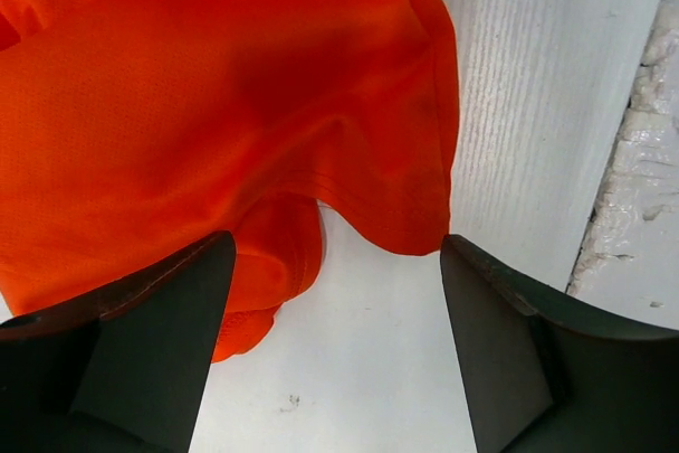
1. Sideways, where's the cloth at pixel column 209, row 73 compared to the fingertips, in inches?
It comes to 1.7 in left.
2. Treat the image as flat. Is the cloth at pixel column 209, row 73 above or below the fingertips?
The cloth at pixel column 209, row 73 appears above the fingertips in the image.
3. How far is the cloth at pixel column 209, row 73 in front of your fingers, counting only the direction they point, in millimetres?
45 mm along the approach axis.
